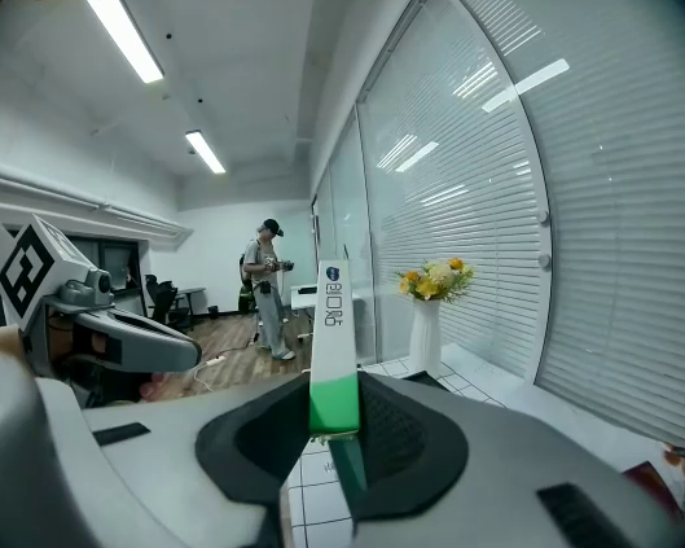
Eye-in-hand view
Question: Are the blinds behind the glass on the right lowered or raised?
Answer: Lowered

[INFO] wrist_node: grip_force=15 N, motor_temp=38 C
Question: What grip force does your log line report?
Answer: The log line reports a grip force of 15 N.

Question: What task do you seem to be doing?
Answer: Gripping and moving a small box

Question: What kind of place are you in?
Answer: An indoor office or lab room

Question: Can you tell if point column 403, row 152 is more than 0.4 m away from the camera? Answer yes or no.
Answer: yes

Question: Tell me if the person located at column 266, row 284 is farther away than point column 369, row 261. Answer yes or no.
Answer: yes

